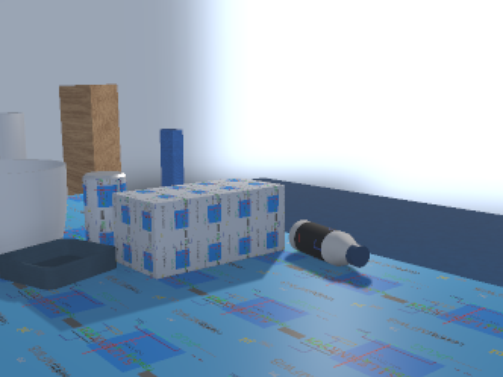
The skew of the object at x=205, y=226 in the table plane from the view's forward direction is 49 degrees.
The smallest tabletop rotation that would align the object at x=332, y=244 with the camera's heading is 29 degrees.
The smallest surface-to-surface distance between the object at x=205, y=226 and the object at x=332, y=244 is 0.014 m.
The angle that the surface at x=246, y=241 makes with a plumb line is 0 degrees.
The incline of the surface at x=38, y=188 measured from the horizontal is 89 degrees.
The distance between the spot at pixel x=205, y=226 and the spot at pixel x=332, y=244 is 0.176 m.
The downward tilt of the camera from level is 9 degrees.
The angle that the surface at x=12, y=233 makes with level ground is 81 degrees.
